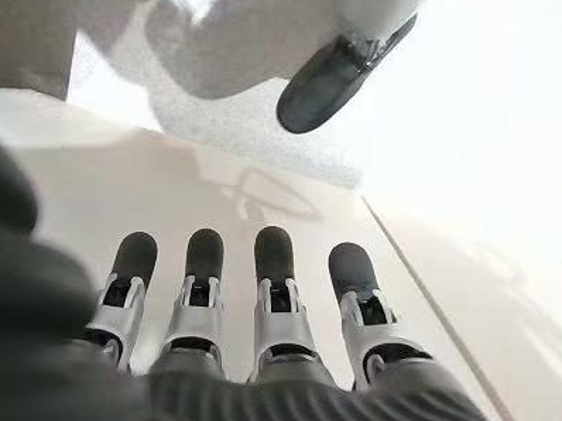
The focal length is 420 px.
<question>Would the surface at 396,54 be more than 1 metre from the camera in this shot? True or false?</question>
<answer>false</answer>
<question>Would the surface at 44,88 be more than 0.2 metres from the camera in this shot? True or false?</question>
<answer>true</answer>
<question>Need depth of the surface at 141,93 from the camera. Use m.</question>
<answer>0.539</answer>
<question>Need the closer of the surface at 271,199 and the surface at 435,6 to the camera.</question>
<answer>surface at 271,199</answer>
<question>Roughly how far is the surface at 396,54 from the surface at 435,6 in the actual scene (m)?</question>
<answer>0.056</answer>
